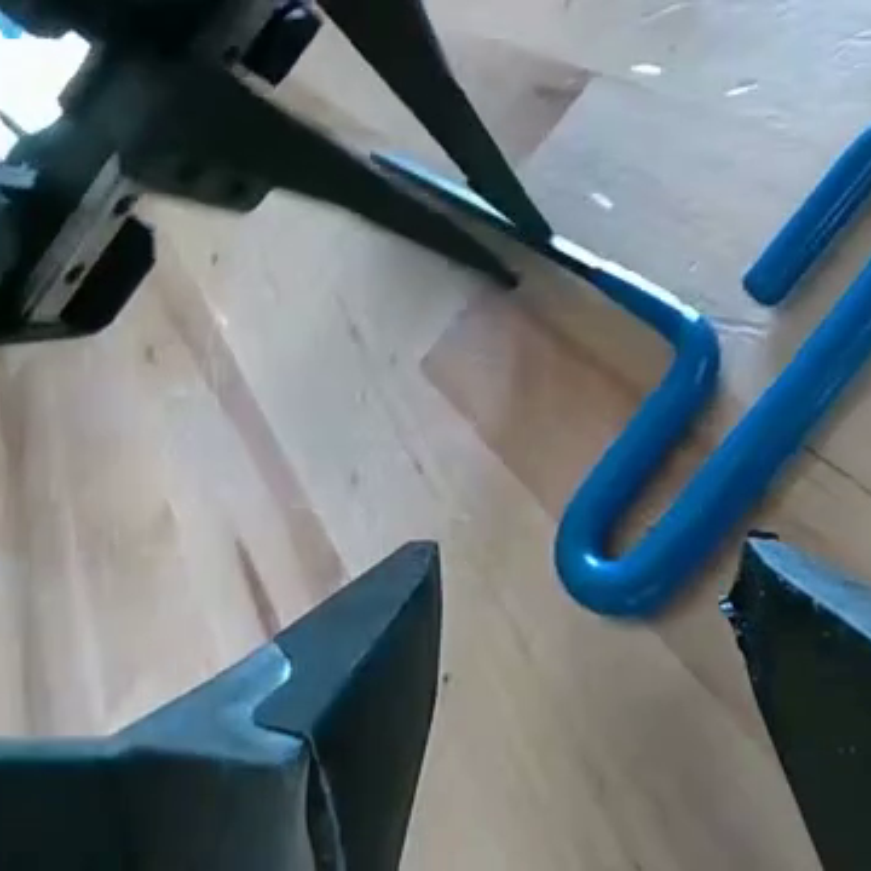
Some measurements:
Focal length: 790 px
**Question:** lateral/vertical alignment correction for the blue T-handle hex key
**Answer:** Right 2.3 cm, then up 2.2 cm

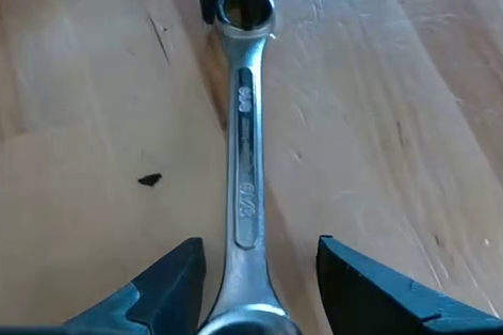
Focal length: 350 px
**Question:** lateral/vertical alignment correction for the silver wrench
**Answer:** Left 0.5 cm, then down 0.9 cm

